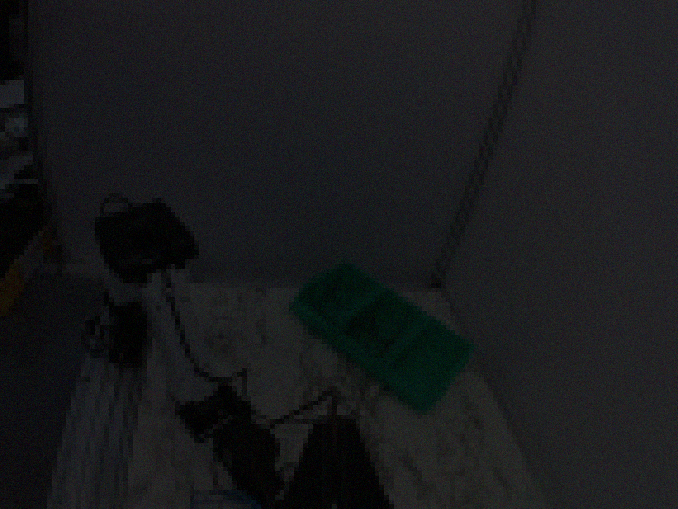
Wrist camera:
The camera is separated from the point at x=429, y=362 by 75.1 cm.
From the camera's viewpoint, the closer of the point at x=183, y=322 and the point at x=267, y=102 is the point at x=183, y=322.
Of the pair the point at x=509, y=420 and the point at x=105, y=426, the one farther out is the point at x=509, y=420.
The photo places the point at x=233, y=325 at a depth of 75.0 cm.
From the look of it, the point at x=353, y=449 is 7.7 cm from the camera.
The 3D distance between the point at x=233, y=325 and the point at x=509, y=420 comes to 62.1 cm.
